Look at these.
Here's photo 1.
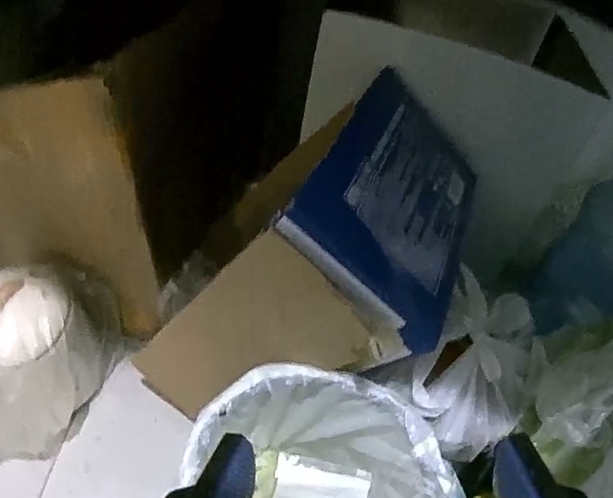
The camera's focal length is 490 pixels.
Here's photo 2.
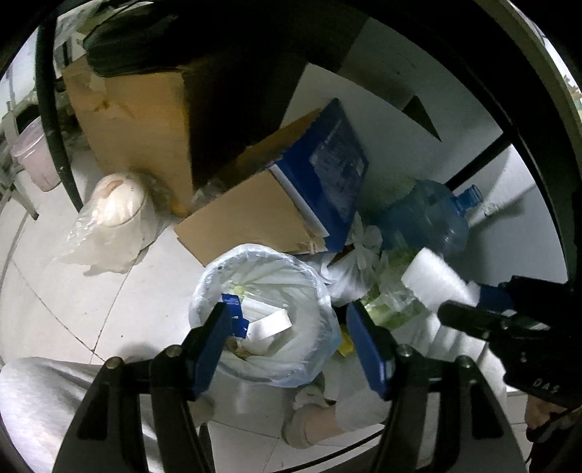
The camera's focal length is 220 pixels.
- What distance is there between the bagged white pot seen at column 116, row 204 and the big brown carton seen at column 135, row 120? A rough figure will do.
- 8 inches.
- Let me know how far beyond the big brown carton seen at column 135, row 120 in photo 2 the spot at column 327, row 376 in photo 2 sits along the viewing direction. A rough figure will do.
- 8 inches.
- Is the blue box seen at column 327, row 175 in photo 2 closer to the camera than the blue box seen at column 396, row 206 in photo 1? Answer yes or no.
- Yes.
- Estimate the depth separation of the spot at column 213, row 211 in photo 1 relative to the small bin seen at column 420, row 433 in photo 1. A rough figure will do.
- 12 inches.
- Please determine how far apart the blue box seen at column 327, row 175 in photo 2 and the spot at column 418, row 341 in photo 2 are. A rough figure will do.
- 12 inches.
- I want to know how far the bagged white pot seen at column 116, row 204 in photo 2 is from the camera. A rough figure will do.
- 15 inches.
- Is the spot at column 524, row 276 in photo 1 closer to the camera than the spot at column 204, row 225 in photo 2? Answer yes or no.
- No.
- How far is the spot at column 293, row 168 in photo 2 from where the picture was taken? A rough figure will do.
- 11 inches.
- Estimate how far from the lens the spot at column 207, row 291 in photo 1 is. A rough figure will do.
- 18 inches.
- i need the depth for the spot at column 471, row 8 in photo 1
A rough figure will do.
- 29 inches.
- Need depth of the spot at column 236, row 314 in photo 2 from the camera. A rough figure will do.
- 19 inches.
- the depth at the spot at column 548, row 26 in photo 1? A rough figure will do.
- 28 inches.
